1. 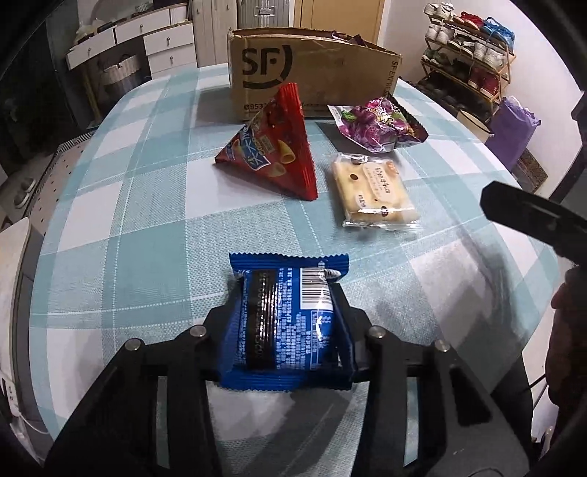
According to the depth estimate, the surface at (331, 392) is 9.9 centimeters from the camera.
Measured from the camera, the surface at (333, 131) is 23.8 centimeters away.
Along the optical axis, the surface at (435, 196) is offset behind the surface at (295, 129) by 4.8 centimeters.
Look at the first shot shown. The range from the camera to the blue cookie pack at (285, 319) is 9.3 centimeters.
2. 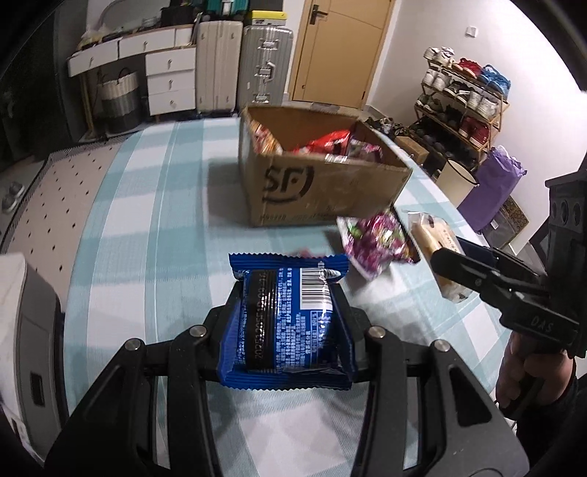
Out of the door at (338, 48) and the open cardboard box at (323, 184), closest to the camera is the open cardboard box.
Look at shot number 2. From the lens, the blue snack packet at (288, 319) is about 9.5 centimeters away.
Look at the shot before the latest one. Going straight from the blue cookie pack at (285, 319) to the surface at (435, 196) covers 19.1 centimeters.
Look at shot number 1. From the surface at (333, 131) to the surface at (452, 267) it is 18.8 centimeters.
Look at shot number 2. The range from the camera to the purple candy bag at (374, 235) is 25.0 centimeters.
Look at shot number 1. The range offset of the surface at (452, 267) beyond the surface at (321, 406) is 5.1 centimeters.
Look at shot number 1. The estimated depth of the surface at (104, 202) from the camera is 16.6 centimeters.
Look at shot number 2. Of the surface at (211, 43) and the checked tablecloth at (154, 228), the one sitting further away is the surface at (211, 43).
